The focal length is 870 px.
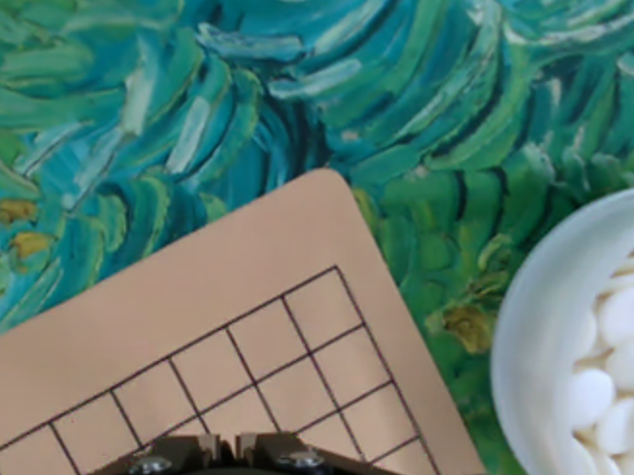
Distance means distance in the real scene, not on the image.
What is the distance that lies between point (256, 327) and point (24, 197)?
92mm

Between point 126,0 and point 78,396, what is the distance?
135 millimetres

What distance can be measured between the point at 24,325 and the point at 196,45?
111mm

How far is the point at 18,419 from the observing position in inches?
11.32

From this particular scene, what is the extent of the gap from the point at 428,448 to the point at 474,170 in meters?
0.10

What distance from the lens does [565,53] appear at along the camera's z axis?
0.34 m

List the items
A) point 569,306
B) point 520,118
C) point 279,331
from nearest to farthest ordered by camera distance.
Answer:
point 569,306 → point 279,331 → point 520,118

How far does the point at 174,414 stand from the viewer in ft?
0.99

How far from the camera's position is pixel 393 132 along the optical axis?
1.045 ft

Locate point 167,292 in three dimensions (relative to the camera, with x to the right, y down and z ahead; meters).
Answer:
(-0.052, 0.019, 0.299)

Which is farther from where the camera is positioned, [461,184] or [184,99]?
[461,184]

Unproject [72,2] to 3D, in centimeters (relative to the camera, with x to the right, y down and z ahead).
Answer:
(-8.1, -7.8, 28.3)

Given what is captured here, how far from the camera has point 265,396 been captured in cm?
31.2

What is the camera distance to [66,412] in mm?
293

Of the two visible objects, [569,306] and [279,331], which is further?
[279,331]

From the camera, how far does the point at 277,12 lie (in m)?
0.30

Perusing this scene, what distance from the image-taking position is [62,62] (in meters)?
0.28

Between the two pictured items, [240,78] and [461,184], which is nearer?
[240,78]

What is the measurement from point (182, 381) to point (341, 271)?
69 mm

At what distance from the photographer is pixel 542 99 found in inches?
13.16

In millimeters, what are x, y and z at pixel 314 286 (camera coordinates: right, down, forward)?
(-1, 18, 314)

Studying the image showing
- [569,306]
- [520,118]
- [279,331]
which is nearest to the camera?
[569,306]
